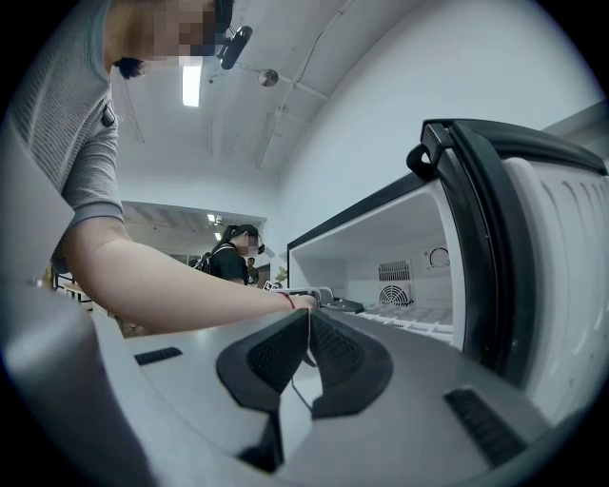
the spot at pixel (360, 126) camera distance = 34.2 in
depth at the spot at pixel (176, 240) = 135.5 in
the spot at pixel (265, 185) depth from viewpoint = 95.3 in
